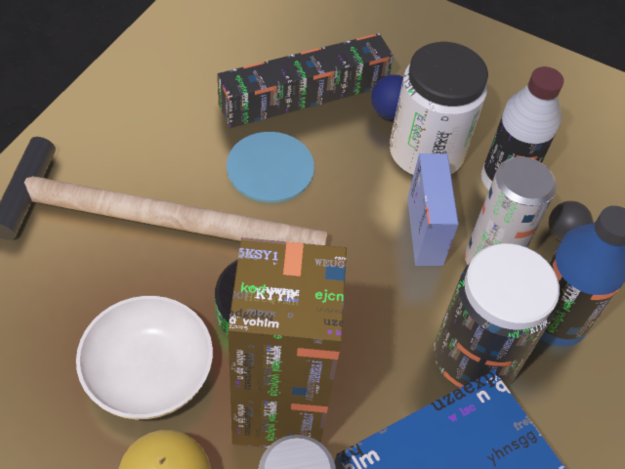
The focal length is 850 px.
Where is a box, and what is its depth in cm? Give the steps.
Pixel: (303, 79)
Edge pixels: (219, 101), (392, 58)
Size in pixels = √((392 - 219)² + (101 - 58)²) = 178 px
Physical size ≈ 19.5 cm
Depth = focal length × physical size / size in pixels = 850 × 19.5 / 178 = 93.1 cm
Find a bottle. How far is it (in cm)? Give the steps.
Pixel: (526, 122)
Edge pixels: (500, 121), (551, 140)
Size in pixels = √((551 - 500)² + (140 - 121)²) = 54 px
Physical size ≈ 5.1 cm
Depth = focal length × physical size / size in pixels = 850 × 5.1 / 54 = 80.3 cm
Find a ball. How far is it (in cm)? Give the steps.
Pixel: (387, 96)
Edge pixels: (381, 115), (389, 75)
Size in pixels = √((389 - 381)² + (115 - 75)²) = 41 px
Physical size ≈ 4.3 cm
Depth = focal length × physical size / size in pixels = 850 × 4.3 / 41 = 89.1 cm
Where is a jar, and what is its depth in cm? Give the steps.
Pixel: (438, 105)
Edge pixels: (422, 152), (458, 44)
Size in pixels = √((458 - 422)² + (152 - 44)²) = 114 px
Physical size ≈ 11.1 cm
Depth = focal length × physical size / size in pixels = 850 × 11.1 / 114 = 82.8 cm
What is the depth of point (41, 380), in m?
0.74
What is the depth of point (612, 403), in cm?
76.2
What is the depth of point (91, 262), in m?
0.81
